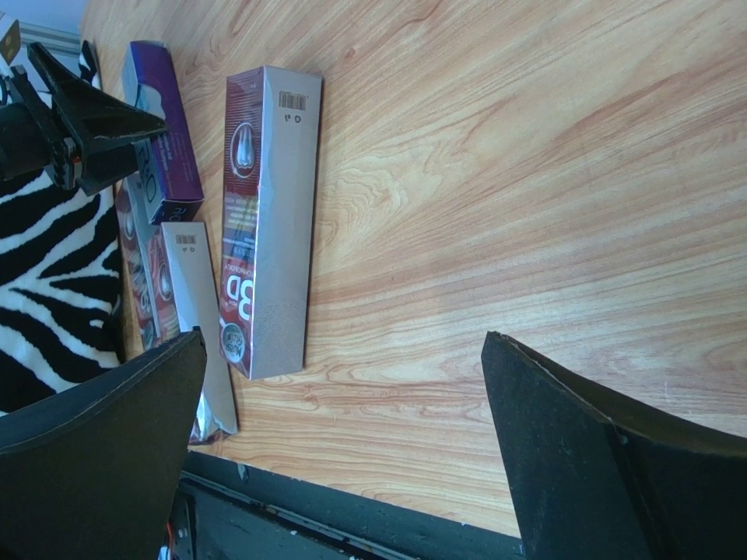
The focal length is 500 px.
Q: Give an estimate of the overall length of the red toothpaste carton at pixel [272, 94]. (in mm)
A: ~192 mm
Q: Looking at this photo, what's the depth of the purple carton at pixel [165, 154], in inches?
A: ~18.7 in
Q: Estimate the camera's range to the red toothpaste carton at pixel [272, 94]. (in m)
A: ~0.293 m
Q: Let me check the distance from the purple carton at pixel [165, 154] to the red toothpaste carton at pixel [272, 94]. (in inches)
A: ~8.8 in
